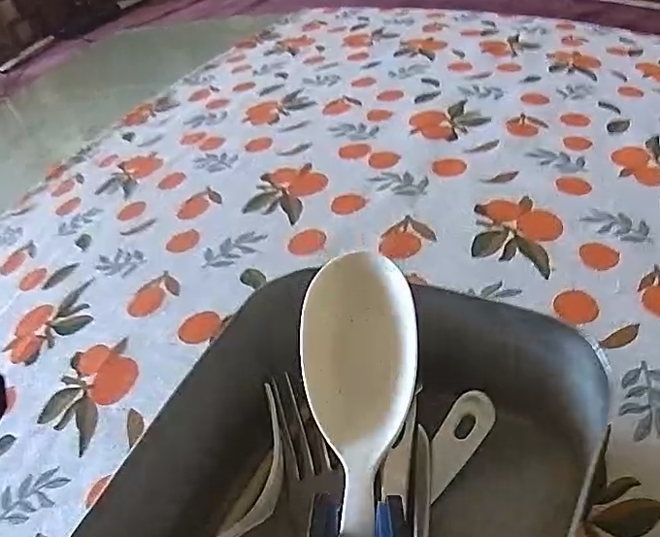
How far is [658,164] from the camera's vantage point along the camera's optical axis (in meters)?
0.321

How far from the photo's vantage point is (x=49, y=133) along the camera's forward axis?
1.840ft

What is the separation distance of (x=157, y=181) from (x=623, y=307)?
0.310 m

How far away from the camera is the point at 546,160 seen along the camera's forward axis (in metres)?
0.341

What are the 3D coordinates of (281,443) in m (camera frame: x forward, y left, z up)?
(0.212, 0.018, -0.064)

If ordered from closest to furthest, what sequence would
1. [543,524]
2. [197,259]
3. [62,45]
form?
1. [543,524]
2. [197,259]
3. [62,45]

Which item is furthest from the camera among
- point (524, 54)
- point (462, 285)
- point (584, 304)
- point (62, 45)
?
point (62, 45)

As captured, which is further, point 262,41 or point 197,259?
point 262,41

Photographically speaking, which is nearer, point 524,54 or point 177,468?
point 177,468

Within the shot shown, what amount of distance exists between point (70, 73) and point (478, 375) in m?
0.747

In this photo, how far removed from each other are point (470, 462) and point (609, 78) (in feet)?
1.199

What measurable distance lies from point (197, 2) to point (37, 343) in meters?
1.349

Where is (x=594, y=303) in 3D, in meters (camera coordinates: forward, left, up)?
(0.246, -0.116, -0.013)

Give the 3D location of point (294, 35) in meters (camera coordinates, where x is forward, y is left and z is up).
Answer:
(0.621, 0.040, 0.257)

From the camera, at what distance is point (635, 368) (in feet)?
0.705

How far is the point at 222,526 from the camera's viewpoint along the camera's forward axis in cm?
19.2

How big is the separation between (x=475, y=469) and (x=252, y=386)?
8.3 centimetres

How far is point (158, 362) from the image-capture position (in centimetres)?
26.8

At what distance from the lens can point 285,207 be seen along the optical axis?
346mm

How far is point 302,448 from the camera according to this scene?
21.3 centimetres

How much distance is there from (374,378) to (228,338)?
6.3 centimetres

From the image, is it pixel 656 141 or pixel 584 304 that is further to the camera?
pixel 656 141

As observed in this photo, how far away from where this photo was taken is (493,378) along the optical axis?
0.644ft
